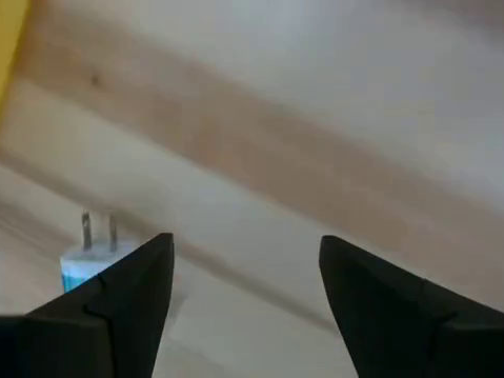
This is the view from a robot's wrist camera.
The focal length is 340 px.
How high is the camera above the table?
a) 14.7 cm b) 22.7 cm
a)
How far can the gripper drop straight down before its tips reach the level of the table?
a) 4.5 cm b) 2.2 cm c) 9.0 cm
a)
